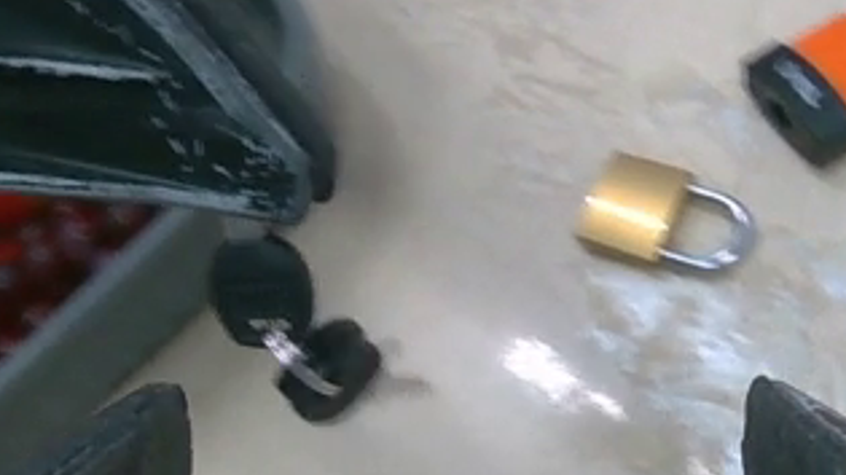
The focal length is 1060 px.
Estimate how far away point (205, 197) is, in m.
0.20
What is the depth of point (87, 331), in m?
0.38
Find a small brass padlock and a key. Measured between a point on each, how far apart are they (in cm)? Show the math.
Small brass padlock: pixel (632, 207), depth ≈ 36.8 cm
Key: pixel (264, 285), depth ≈ 21.2 cm
Offset in the image plane ≈ 10.1 cm
Depth offset = 36.8 − 21.2 = 15.6 cm
Total distance = √(offset in the image plane² + depth offset²) = √(10.1² + 15.6²) = 18.6 cm
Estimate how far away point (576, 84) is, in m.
0.42
